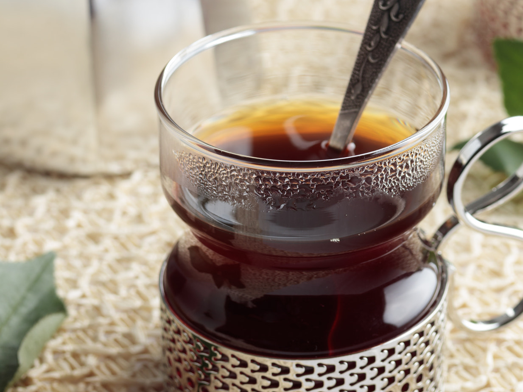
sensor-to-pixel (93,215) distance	456 millimeters
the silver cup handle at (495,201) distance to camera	380 millimeters
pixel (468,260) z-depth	433 millimeters
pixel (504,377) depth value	396 millimeters
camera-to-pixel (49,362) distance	402 millimeters
